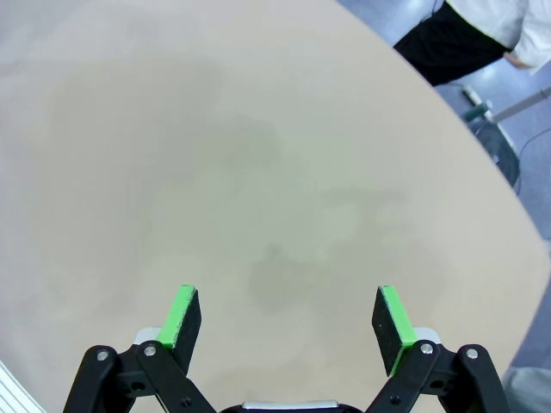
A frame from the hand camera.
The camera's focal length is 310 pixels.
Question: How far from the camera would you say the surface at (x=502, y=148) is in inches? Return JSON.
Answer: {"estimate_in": 38.5}

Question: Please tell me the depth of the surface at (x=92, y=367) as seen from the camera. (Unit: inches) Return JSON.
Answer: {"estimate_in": 3.0}

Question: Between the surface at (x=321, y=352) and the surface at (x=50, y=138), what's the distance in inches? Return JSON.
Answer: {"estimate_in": 14.0}

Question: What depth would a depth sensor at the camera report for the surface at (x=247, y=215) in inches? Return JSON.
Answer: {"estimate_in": 11.4}

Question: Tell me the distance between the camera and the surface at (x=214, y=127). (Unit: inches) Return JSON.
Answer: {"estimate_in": 11.6}

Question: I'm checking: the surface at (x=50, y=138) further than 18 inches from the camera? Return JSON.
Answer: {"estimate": false}

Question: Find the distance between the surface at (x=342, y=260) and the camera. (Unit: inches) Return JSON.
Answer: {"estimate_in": 11.8}

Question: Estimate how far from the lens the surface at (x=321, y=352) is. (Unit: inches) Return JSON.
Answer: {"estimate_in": 11.2}

